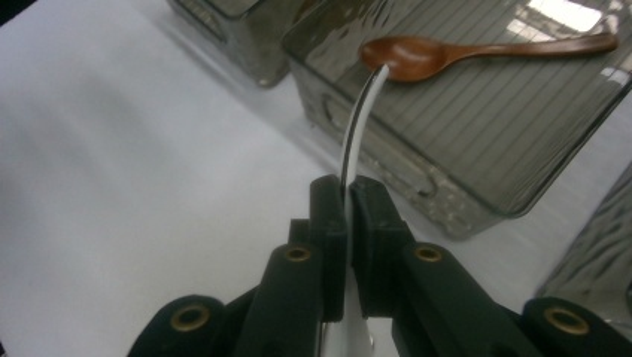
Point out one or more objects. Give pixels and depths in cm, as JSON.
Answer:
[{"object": "metal spoon", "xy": [359, 118], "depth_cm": 9.4}, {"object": "wooden spoon", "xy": [477, 52], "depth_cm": 24.0}]

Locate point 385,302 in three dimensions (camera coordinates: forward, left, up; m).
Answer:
(0.078, -0.017, -0.030)

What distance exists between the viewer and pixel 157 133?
26.7 cm

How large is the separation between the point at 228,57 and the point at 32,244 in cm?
21.3

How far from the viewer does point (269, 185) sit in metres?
0.239

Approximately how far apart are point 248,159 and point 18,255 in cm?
18.9

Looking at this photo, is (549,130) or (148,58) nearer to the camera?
(549,130)

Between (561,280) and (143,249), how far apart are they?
0.885 feet

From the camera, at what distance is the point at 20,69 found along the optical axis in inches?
12.20

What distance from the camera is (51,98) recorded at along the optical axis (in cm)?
29.3

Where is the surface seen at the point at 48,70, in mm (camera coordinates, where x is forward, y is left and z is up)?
(306, 254, 103)

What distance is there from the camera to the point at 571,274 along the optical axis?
0.585 feet

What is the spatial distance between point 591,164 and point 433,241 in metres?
0.118

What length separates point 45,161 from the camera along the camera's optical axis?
0.889 feet

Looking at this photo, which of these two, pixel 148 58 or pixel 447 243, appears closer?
pixel 447 243

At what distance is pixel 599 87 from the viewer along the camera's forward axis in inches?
9.03

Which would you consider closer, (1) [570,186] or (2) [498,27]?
(1) [570,186]

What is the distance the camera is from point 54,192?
0.853 ft
